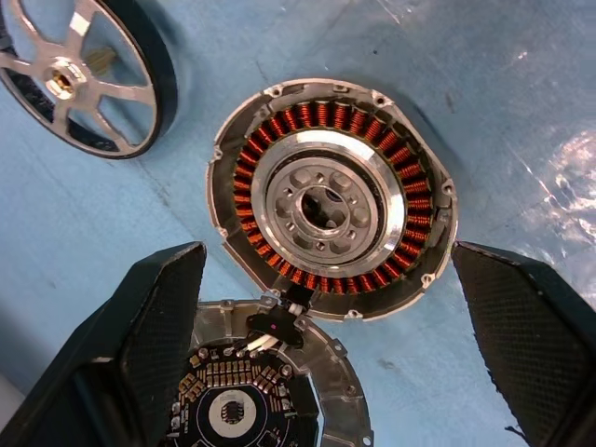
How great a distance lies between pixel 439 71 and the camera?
0.423 feet

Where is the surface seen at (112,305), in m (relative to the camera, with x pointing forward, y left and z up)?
(0.066, 0.034, -0.015)

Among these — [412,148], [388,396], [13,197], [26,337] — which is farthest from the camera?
[26,337]

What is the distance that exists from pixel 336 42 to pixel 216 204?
78mm

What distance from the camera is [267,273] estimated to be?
163 millimetres

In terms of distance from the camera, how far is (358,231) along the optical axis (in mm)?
134

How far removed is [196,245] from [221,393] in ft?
0.21

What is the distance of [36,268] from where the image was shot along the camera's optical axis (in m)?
0.29

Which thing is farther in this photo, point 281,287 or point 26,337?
point 26,337

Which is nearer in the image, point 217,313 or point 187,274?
point 187,274

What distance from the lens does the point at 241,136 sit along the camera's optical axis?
141 millimetres

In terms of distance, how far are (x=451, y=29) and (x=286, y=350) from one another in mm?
130

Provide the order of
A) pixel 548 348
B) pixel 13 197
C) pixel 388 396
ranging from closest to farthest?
pixel 548 348, pixel 388 396, pixel 13 197

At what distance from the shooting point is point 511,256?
8.2 centimetres

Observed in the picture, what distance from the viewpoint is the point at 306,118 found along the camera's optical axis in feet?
0.41

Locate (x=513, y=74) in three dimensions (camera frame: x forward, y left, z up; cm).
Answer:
(12.1, -7.2, 5.1)

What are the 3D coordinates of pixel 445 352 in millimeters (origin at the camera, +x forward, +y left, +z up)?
(179, -72, -62)

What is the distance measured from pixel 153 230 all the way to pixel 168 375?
15.9cm

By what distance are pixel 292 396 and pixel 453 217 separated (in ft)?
0.28

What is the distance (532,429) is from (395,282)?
0.07 meters

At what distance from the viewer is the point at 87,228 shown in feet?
0.80

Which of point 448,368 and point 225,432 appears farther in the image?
point 448,368

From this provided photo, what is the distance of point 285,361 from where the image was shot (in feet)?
0.46
